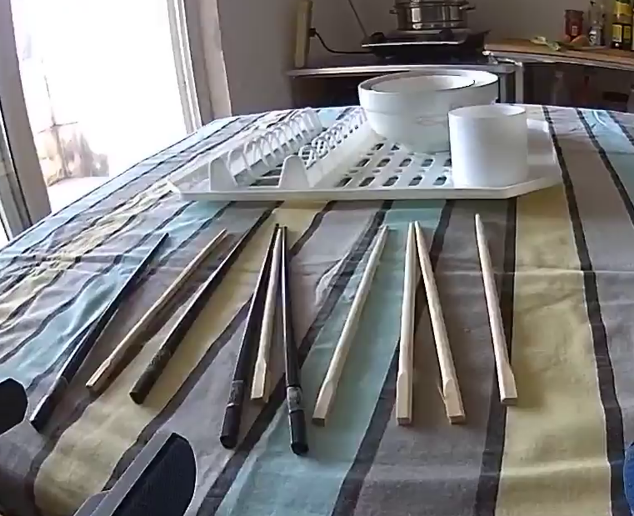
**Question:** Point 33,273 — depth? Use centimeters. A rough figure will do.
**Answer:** 43 cm.

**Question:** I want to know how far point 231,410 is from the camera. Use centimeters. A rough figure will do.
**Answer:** 23 cm.

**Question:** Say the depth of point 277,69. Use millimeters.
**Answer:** 1584 mm.

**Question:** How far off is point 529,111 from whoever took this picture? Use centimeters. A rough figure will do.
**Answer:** 70 cm.

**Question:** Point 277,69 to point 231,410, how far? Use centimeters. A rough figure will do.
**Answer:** 152 cm.

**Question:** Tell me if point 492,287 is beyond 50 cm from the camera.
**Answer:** No.

